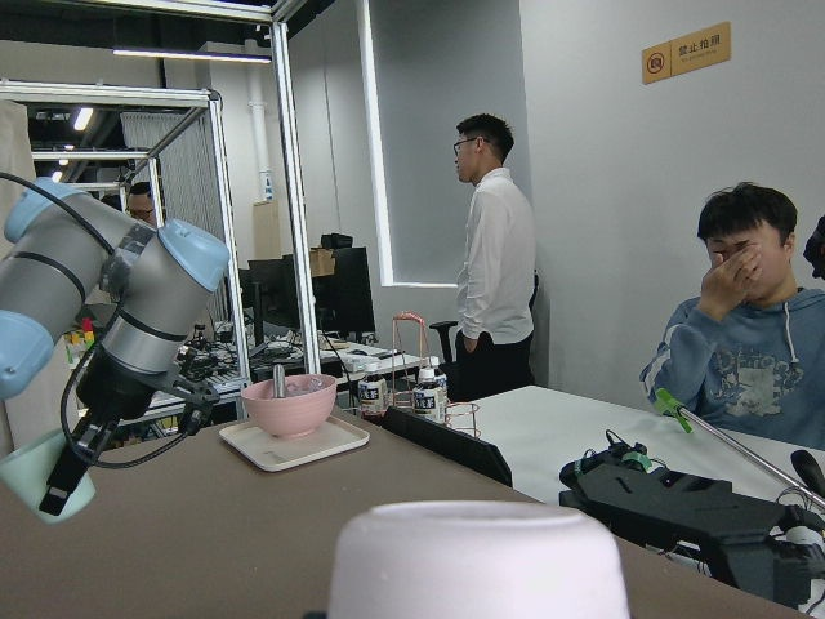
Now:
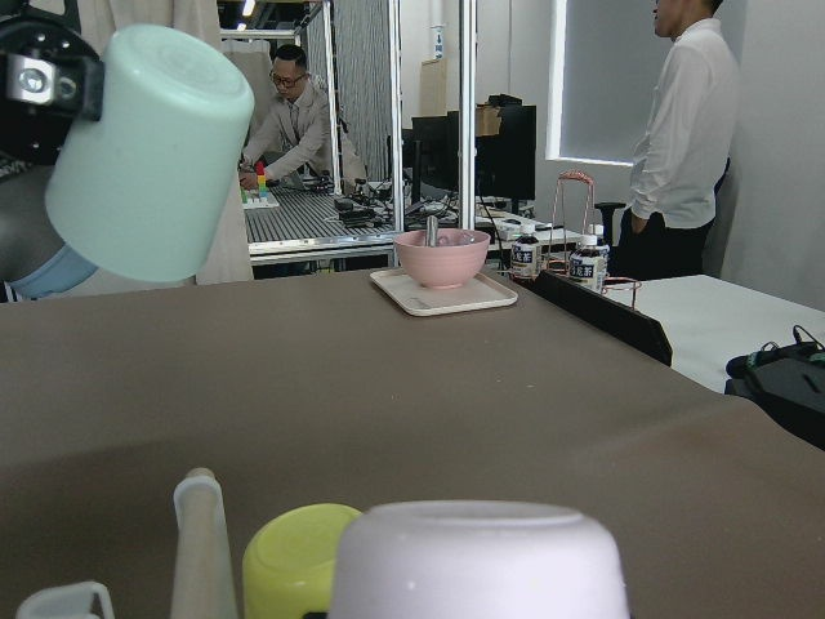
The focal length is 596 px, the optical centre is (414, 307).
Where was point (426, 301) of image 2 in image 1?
[280, 453]
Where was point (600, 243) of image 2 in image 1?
[437, 373]
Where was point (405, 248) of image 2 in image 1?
[253, 402]
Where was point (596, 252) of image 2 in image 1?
[434, 383]
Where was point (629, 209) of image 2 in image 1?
[460, 331]
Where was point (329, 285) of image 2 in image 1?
[176, 451]
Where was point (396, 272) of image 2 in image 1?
[246, 426]
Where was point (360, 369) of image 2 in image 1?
[218, 542]
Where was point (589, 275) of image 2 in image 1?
[432, 406]
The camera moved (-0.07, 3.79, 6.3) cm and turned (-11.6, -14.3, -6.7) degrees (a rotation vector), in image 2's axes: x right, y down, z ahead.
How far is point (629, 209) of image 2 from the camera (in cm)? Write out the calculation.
In image 1: (460, 331)
Lens distortion: small
Without the rotation = (460, 331) rotated by (11.6, 14.3, 6.7) degrees = (622, 222)
Disparity in y = 222 - 209 = 13 px
Pixels from centre = 222 - 307 = -85 px
Depth = (focal length × move down - pixels from centre × move ahead) / disparity = (596 × 3.79 - (-85) × 6.3) / 13 = (2258.84 - (-535.5)) / 13 = 2794.34 / 13 = 214.9 cm
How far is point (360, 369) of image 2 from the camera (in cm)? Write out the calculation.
In image 1: (218, 542)
Lens distortion: small
Without the rotation = (218, 542) rotated by (11.6, 14.3, 6.7) degrees = (363, 390)
Disparity in y = 390 - 369 = 21 px
Pixels from centre = 390 - 307 = 83 px
Depth = (focal length × move down - pixels from centre × move ahead) / disparity = (596 × 3.79 - 83 × 6.3) / 21 = (2258.84 - 522.9) / 21 = 1735.94 / 21 = 82.7 cm
